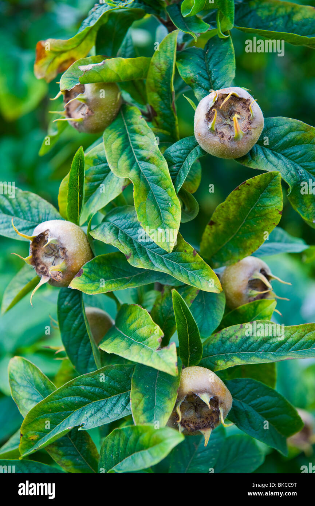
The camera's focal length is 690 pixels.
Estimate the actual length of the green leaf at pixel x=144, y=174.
8.0 cm end to end.

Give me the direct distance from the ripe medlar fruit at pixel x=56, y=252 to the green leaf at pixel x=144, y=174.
roughly 6.5 cm

